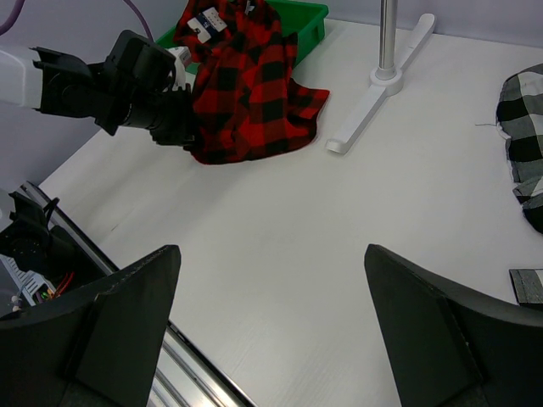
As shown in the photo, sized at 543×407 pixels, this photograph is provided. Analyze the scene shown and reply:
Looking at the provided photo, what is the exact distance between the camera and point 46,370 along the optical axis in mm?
64

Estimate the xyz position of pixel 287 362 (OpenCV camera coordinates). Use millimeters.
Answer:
(15, 187, 399)

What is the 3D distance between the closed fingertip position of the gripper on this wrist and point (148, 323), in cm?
5.9

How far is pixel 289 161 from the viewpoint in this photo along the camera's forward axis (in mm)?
568

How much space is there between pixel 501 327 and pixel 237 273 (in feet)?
1.438

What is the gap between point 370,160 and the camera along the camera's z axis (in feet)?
1.716

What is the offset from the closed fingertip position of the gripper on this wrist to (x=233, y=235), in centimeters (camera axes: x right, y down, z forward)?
(-6.2, 2.5, 36.9)

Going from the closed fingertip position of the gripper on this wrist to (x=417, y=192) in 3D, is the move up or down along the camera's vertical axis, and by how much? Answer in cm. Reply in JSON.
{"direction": "up", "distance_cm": 4.1}

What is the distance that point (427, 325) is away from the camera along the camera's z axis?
0.297 feet

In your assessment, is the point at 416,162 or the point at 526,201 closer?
the point at 526,201

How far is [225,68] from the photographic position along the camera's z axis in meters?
0.599

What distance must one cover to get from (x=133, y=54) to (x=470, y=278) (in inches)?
19.71

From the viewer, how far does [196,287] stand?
0.488m

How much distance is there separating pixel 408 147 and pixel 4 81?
52.5cm

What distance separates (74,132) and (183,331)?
23.42 inches

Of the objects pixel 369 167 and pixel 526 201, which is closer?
pixel 526 201

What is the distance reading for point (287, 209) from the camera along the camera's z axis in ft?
1.694

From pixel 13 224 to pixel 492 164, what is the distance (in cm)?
67.1

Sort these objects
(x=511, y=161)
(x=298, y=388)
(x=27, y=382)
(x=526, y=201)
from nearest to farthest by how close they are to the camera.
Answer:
(x=27, y=382) → (x=298, y=388) → (x=526, y=201) → (x=511, y=161)

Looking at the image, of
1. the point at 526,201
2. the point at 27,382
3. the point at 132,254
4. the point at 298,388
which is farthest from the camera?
the point at 132,254

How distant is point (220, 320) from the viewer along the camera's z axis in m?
0.449

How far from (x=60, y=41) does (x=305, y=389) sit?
798 mm

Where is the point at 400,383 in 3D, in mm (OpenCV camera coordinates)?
(42, 59, 111)

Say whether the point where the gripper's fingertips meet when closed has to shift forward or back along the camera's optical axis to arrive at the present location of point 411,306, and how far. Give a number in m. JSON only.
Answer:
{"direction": "back", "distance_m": 0.048}

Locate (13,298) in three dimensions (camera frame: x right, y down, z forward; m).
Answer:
(-0.448, 0.156, 0.564)

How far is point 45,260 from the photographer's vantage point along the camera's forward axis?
0.506 metres

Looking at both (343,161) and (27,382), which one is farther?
(343,161)
